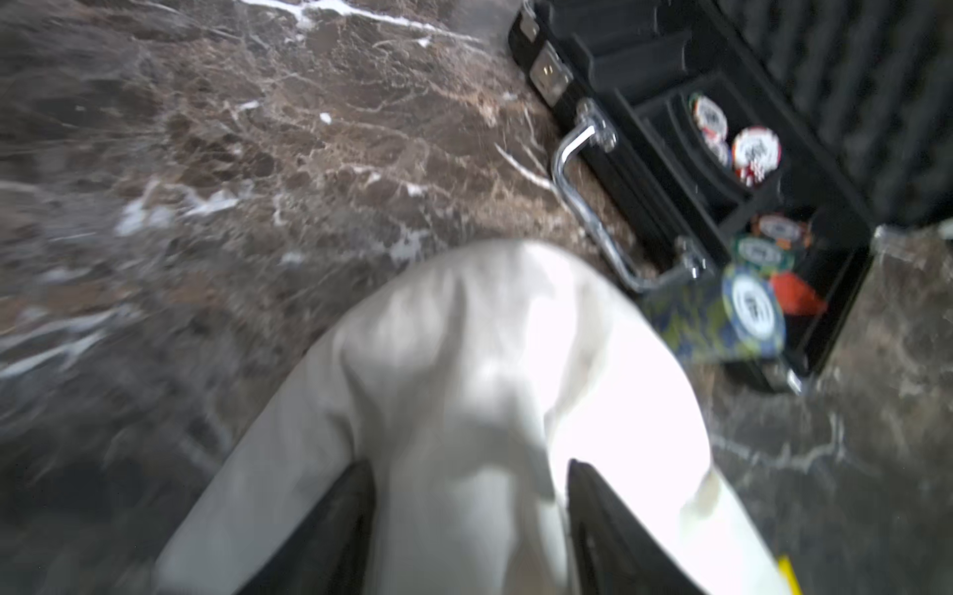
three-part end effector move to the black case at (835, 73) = right: 30 cm / up: 11 cm / forward: 26 cm
